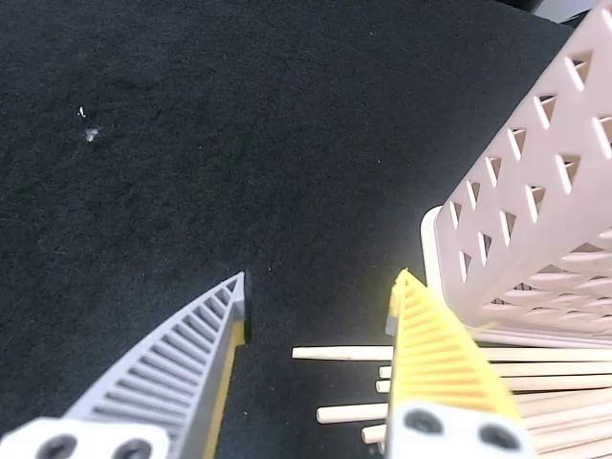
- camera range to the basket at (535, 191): 142 millimeters
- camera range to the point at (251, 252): 208 millimeters
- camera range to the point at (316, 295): 201 millimeters
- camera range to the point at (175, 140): 238 millimeters
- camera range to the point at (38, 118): 232 millimeters
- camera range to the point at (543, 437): 180 millimeters
